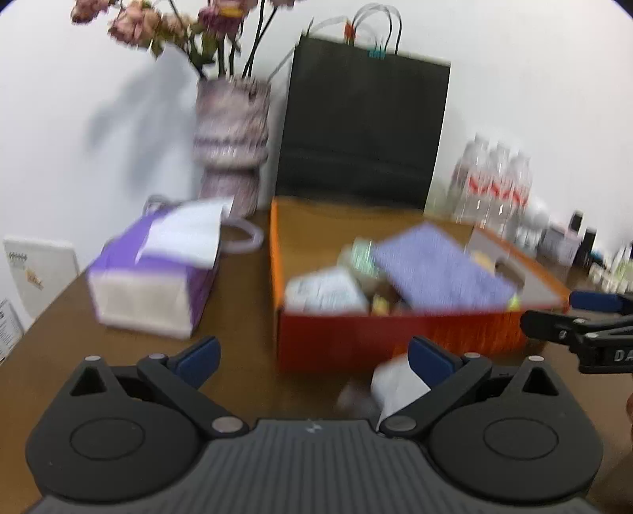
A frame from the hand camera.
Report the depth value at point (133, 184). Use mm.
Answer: 566
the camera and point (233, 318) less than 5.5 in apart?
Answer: No
